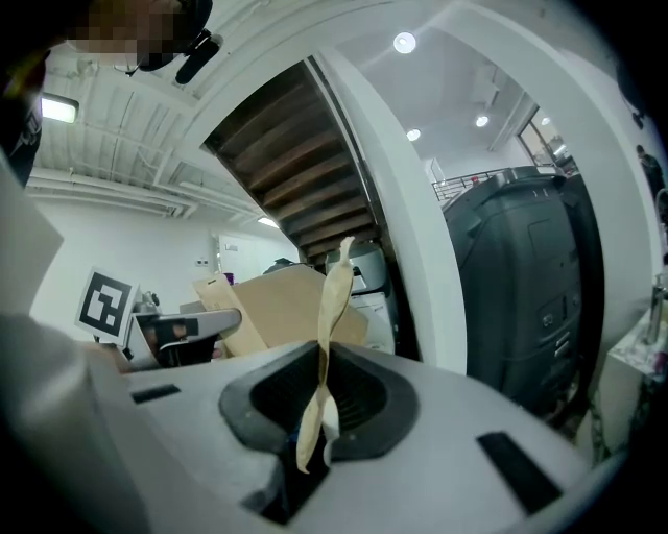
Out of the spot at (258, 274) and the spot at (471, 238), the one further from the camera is the spot at (258, 274).
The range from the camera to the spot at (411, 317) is 1.27 metres.
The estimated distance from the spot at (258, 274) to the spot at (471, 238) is 3.21 metres.
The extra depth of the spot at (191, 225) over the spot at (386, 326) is 1.25 metres.
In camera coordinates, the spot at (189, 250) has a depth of 1.98 metres.
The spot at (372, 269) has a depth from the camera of 1.19 metres.
